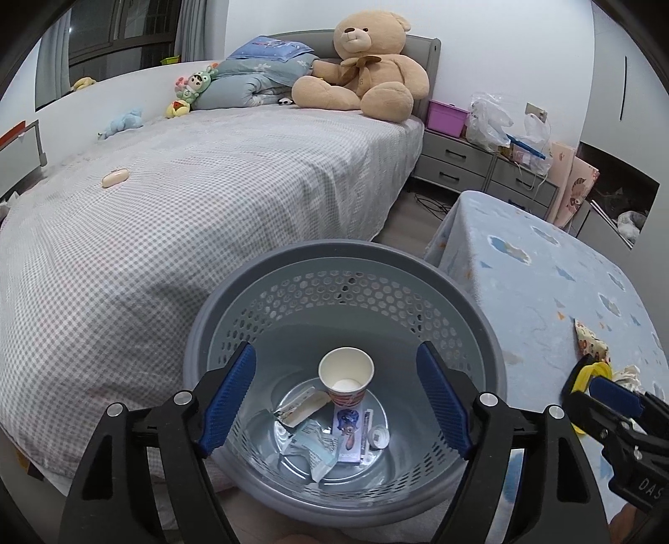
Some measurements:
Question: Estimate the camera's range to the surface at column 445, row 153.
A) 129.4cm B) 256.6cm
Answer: A)

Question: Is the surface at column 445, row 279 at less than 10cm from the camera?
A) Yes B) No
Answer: B)

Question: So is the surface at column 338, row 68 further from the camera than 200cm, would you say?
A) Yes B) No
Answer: B)

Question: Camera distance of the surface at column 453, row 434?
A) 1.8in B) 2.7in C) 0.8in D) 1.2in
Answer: B)

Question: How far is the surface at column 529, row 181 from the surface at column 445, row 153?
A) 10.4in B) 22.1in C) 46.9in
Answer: B)

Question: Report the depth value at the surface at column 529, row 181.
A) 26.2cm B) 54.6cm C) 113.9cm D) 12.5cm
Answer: C)

